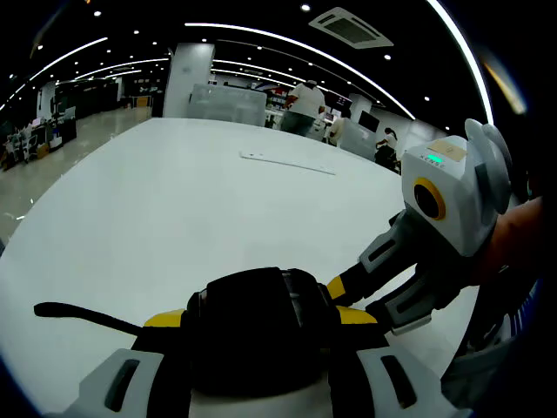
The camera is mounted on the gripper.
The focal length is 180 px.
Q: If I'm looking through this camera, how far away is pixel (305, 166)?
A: 19.9 inches
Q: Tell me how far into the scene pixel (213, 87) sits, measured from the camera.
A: 35.5 inches
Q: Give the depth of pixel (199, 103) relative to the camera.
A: 36.2 inches
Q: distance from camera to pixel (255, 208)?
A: 10.8 inches
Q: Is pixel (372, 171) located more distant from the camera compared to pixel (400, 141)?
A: nope
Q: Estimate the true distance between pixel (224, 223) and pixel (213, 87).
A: 43.6 inches
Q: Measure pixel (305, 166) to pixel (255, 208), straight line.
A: 11.7 inches
